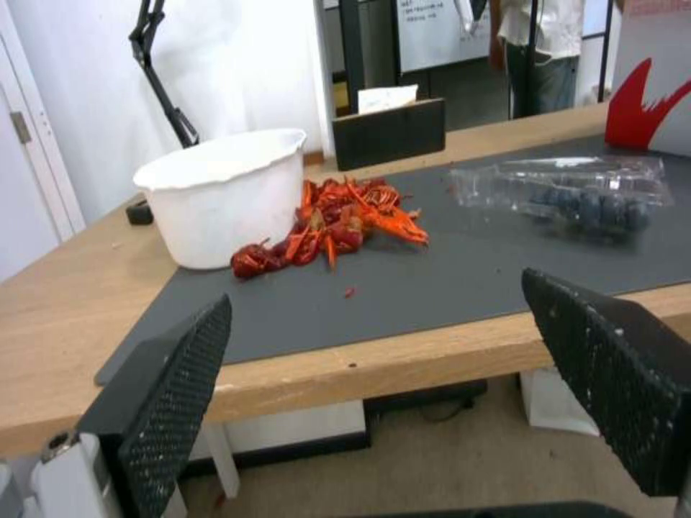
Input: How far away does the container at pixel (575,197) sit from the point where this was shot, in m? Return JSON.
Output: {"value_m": 0.356}
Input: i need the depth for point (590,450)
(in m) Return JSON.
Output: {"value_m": 1.054}
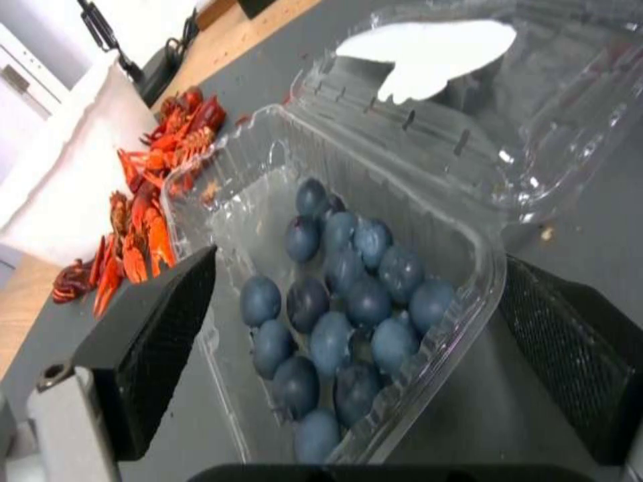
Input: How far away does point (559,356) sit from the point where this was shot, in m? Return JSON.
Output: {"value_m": 0.087}
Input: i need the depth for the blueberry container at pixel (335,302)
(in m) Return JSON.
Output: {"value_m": 0.163}
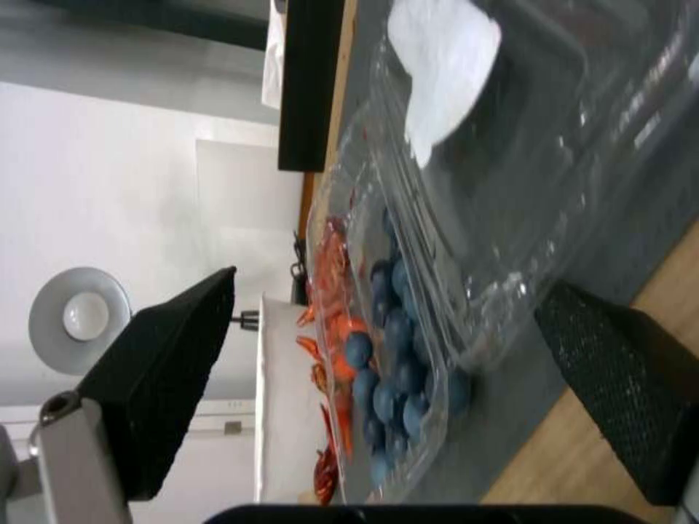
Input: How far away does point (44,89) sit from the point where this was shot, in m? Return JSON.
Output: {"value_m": 0.641}
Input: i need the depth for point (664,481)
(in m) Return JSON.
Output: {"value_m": 0.069}
